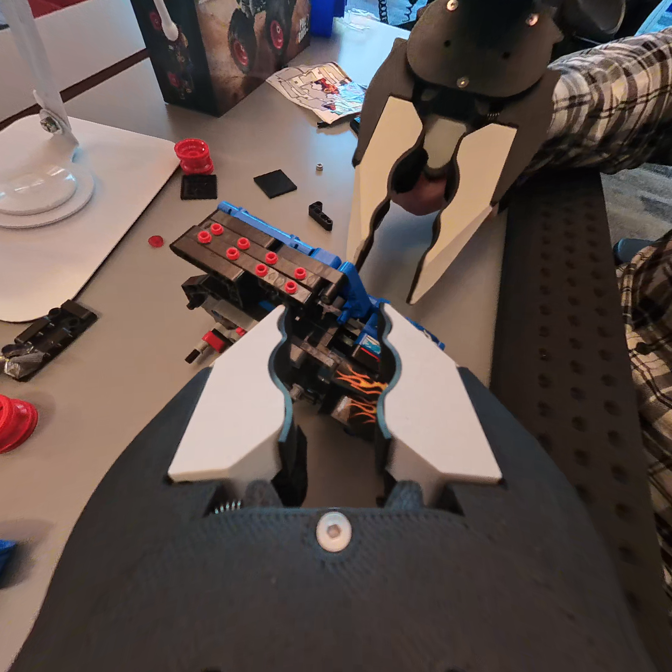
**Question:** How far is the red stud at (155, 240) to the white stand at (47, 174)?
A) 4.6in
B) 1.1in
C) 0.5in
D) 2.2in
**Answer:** A

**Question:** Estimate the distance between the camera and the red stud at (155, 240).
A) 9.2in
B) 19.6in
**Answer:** A

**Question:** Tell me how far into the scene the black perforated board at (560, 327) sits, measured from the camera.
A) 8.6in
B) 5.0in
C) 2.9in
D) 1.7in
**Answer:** A

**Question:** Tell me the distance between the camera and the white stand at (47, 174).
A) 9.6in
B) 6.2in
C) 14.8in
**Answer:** A

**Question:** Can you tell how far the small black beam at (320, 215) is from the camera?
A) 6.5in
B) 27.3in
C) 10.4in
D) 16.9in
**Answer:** C

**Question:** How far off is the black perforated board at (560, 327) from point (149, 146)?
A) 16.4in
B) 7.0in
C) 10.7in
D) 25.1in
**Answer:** A

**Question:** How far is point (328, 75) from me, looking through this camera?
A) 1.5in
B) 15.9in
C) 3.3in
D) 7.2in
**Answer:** B

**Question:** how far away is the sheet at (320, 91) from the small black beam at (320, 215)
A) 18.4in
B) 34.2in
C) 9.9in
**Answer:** C

